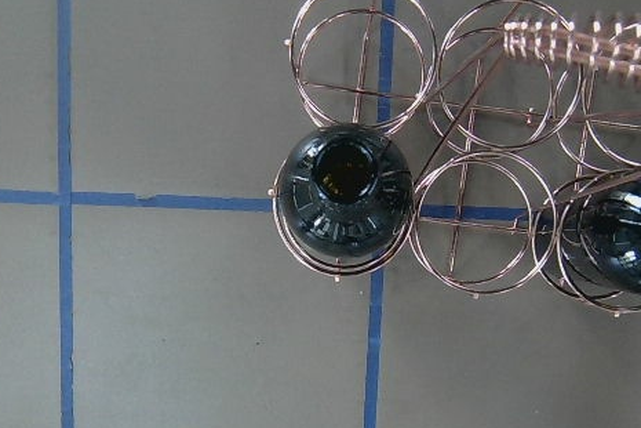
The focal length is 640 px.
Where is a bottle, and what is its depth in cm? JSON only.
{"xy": [343, 192], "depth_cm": 24.3}
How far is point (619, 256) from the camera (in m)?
0.342
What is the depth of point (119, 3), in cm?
47.4
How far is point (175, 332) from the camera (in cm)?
50.6
